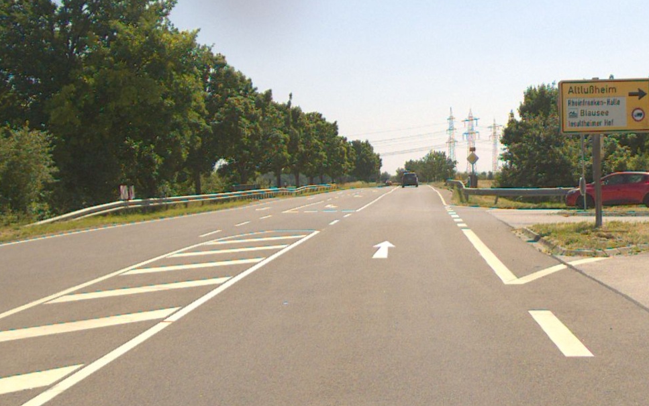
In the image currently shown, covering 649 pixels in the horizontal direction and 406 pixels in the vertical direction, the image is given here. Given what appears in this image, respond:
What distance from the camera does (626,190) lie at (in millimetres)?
41385

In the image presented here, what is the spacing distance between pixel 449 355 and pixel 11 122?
3967cm

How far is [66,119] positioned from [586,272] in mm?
32919

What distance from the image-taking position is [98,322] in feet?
37.7

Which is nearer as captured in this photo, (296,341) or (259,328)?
(296,341)

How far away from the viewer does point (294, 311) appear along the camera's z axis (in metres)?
12.1

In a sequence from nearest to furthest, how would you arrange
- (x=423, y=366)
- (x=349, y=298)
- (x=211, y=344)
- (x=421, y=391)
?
(x=421, y=391) < (x=423, y=366) < (x=211, y=344) < (x=349, y=298)

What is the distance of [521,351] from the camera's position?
9335 millimetres

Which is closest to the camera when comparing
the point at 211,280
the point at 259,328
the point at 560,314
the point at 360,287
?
the point at 259,328

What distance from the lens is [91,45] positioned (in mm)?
45860

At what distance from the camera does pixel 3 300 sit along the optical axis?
44.7 ft

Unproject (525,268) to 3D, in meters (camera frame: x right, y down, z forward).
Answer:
(3.27, 1.01, 17.42)

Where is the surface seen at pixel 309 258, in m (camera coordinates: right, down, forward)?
(-0.26, 0.97, 20.26)

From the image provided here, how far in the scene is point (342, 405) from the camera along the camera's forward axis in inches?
288

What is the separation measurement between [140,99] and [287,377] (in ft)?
125

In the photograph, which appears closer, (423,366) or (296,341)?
(423,366)

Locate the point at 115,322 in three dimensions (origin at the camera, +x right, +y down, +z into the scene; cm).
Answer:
(-214, 117, 1152)

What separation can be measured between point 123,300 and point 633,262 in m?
9.34

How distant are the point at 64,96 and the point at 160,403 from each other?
39.2 meters

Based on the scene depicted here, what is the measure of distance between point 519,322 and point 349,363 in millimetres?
2919

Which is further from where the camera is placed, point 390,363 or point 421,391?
point 390,363

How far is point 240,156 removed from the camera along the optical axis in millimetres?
74440

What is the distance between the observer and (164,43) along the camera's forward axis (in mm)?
45256
